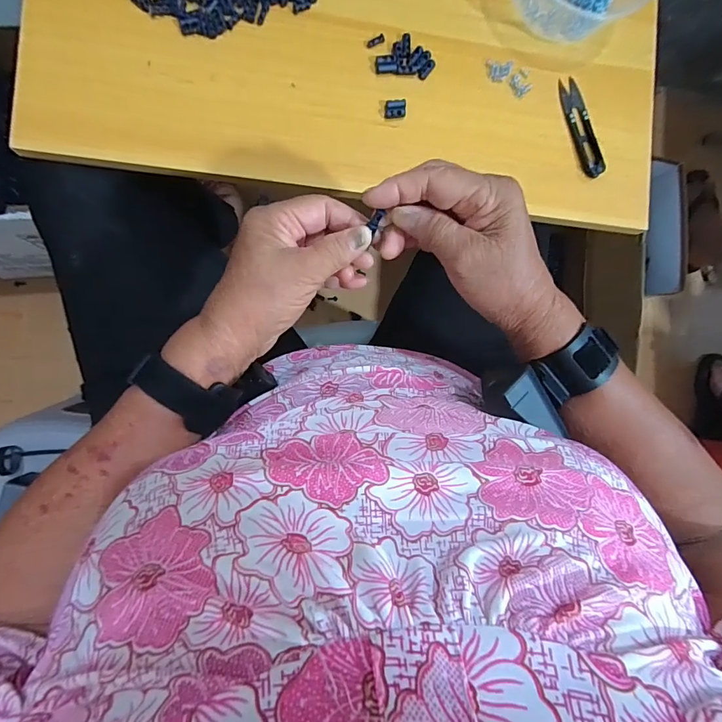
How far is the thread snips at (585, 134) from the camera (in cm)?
40.8
